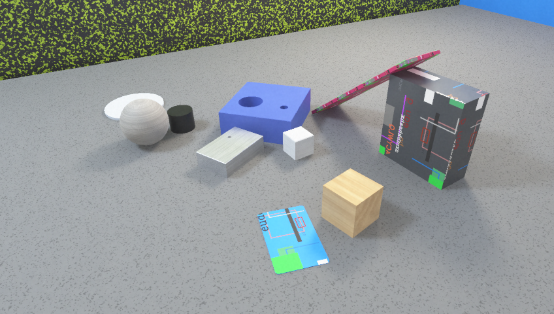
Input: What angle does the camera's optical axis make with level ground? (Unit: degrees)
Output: 34
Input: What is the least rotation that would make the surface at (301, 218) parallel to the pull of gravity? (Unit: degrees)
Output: 90
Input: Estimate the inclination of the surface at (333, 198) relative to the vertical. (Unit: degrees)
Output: 0
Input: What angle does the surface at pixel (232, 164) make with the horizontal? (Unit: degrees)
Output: 90
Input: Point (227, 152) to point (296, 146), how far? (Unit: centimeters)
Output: 9.1
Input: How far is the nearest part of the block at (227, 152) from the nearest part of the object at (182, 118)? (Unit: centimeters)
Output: 7.6
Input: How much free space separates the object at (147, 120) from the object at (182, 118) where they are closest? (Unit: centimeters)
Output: 0.6
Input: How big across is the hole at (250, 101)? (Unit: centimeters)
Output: 3.7
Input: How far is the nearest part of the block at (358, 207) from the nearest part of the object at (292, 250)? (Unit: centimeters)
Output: 1.4
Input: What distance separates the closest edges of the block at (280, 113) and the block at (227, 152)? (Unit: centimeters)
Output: 0.6
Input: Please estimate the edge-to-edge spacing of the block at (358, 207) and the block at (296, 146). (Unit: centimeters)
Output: 9.8
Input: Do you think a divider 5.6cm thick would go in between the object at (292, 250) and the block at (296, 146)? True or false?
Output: True
